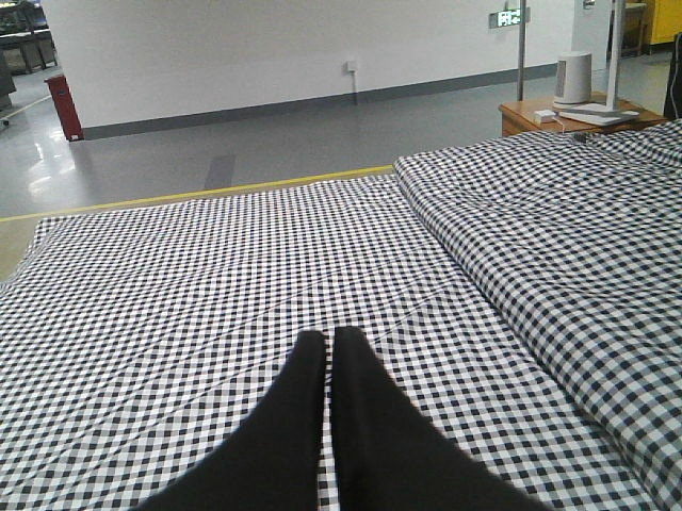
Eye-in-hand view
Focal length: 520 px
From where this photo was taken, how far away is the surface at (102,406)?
Approximately 0.798 m.
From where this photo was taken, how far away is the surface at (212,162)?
Approximately 3.640 m.
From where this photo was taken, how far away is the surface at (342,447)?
Approximately 0.097 m.
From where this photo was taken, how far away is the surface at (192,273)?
Approximately 1.149 m.
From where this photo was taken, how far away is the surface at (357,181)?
Approximately 1.531 m.
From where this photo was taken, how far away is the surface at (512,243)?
Approximately 0.947 m.
